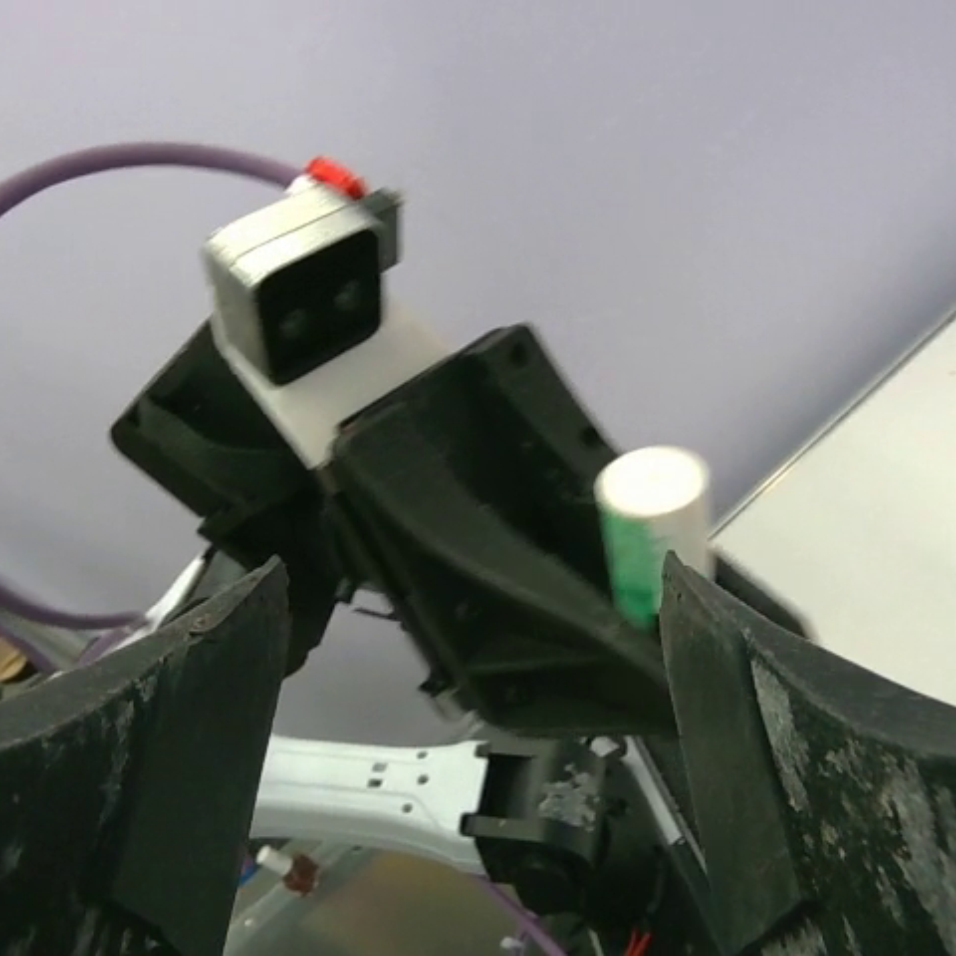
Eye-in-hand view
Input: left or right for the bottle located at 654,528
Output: right
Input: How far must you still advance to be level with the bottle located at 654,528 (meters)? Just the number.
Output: 0.019
